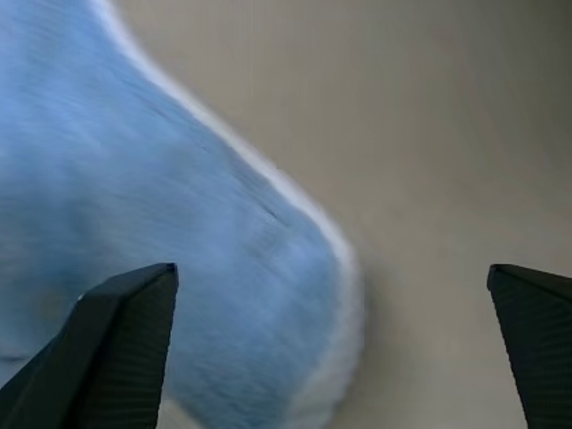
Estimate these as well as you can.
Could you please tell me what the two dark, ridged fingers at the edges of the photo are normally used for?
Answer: Gripping and holding objects
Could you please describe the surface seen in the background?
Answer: A plain, beige-grey surface
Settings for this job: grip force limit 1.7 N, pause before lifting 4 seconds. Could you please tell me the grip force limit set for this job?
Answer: 1.7 N
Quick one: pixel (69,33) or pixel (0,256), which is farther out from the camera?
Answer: pixel (69,33)
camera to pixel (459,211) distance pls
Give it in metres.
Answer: 0.158
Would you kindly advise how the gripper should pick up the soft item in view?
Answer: Pinch a fold of the fabric gently and lift it slowly so that it doesn't slip or snag.
